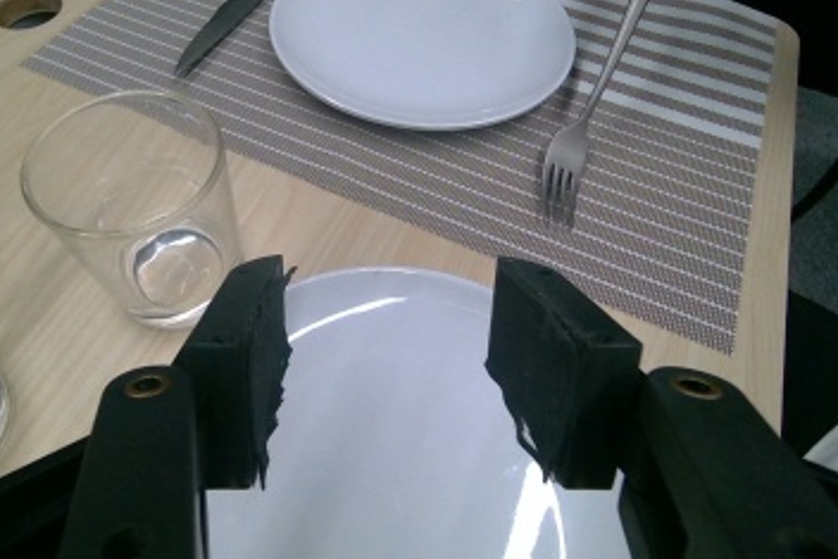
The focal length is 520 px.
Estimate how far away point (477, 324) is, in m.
0.235
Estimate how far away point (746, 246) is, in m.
0.277
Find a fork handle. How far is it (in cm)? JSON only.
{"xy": [605, 74], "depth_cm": 29.7}
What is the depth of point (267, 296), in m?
0.090
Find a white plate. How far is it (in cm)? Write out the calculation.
Pixel: (427, 58)
Endpoints: (282, 59), (572, 59)
Span in the image = 572 − 282 = 290 px
Actual span ≈ 18.5 cm
Depth = focal length × actual span ÷ span in the image = 520 × 18.5 ÷ 290 = 33.2 cm
